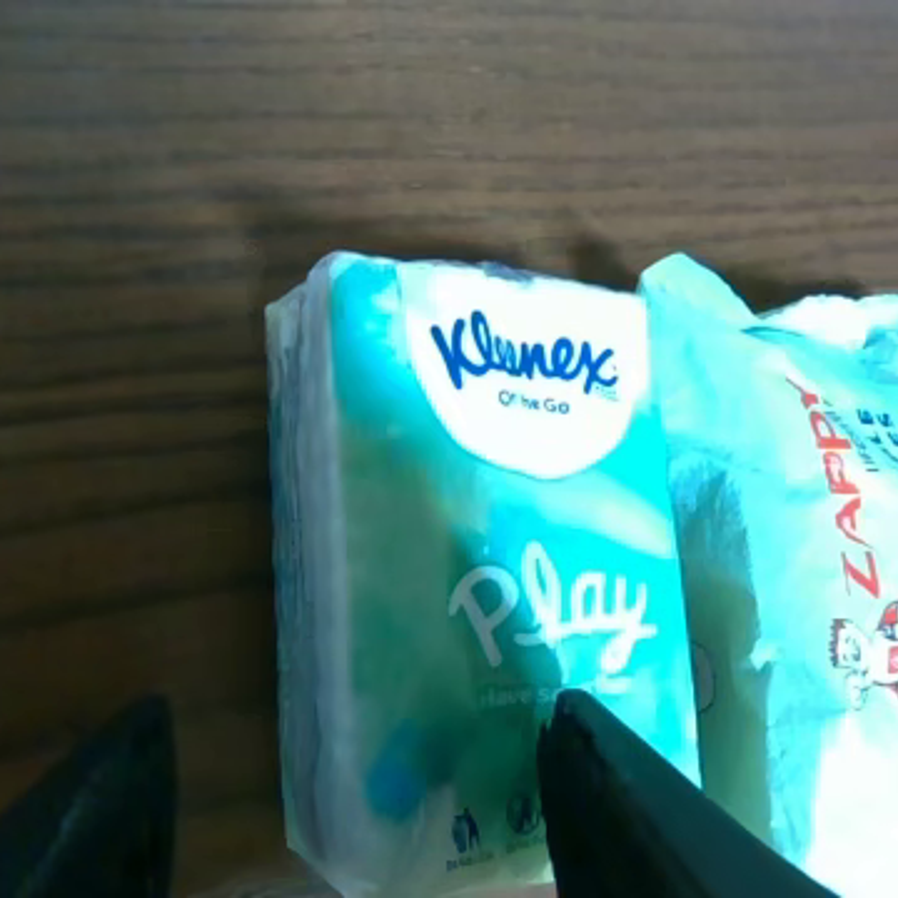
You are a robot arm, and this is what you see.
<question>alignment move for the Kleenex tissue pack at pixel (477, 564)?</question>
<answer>1.4 centimeters right, 2.3 centimeters up</answer>
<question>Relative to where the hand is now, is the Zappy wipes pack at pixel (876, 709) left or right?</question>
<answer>Right</answer>
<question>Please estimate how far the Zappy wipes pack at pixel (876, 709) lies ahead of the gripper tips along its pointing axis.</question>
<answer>1.0 centimeters</answer>
